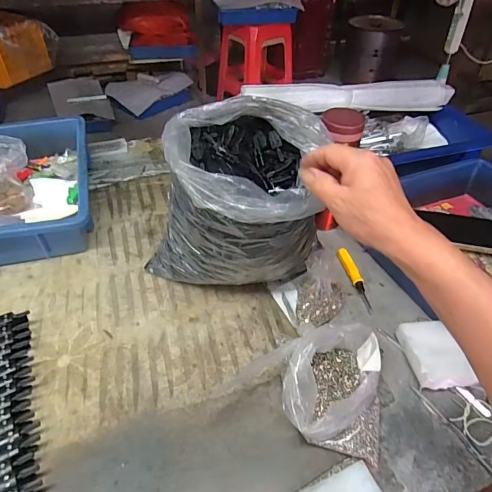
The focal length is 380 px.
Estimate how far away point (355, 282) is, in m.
0.549
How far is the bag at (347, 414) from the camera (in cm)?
42.3
